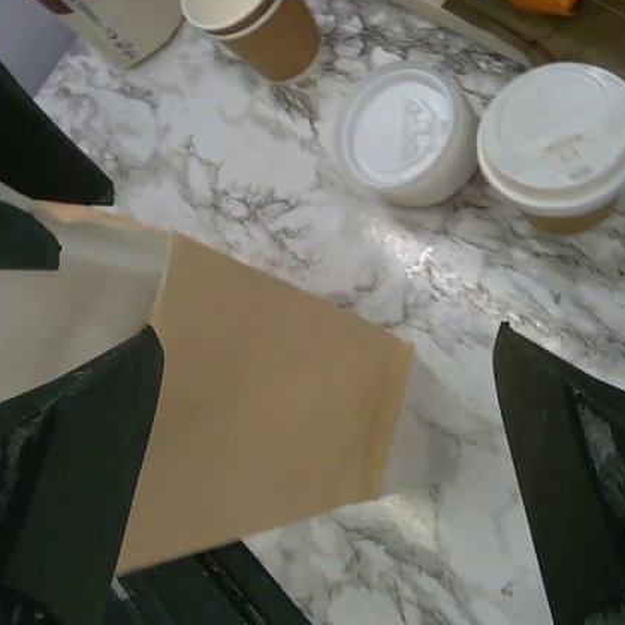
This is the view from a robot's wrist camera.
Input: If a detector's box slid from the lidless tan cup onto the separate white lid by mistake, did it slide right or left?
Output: Right.
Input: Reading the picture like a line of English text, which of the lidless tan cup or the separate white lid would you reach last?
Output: The separate white lid.
